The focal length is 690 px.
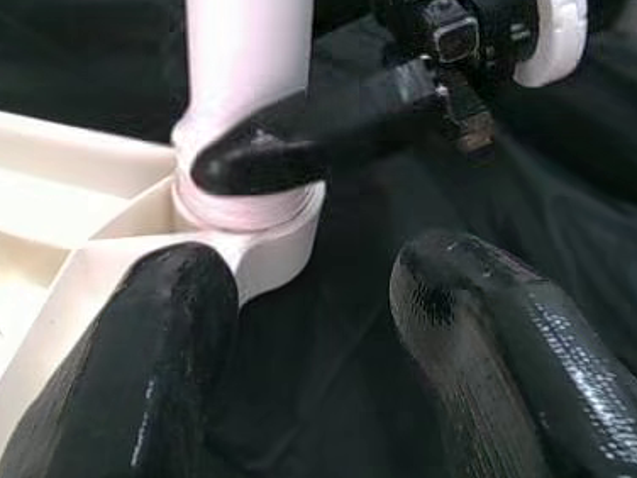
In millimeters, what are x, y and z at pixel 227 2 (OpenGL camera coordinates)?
(-23, 59, -168)

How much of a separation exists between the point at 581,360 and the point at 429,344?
2.6 centimetres

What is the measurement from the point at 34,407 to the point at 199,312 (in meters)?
0.020

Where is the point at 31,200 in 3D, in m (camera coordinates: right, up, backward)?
(-0.102, 0.014, -0.238)

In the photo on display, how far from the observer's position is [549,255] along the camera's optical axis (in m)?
0.277

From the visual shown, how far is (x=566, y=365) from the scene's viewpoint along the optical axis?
0.218ft

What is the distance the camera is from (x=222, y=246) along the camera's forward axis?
20.9cm

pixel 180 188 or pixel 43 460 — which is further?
pixel 180 188

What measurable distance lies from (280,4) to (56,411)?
131 millimetres

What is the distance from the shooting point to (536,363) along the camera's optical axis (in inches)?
2.65

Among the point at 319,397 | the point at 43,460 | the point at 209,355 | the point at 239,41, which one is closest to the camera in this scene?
the point at 43,460

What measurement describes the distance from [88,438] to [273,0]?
0.440 ft

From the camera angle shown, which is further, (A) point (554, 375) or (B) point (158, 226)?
(B) point (158, 226)

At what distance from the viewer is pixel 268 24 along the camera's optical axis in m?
0.172

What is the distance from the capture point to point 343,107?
0.576ft

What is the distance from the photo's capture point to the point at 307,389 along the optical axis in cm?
23.5

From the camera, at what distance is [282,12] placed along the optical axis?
0.172 meters

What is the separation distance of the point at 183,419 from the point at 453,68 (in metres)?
0.140

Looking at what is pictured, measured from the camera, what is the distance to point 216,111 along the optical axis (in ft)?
0.612

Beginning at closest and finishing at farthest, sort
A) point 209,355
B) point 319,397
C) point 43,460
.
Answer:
1. point 43,460
2. point 209,355
3. point 319,397

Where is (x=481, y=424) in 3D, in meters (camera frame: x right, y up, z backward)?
(0.017, -0.019, -0.074)

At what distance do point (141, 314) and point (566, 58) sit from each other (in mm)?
160

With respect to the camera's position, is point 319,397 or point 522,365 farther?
point 319,397
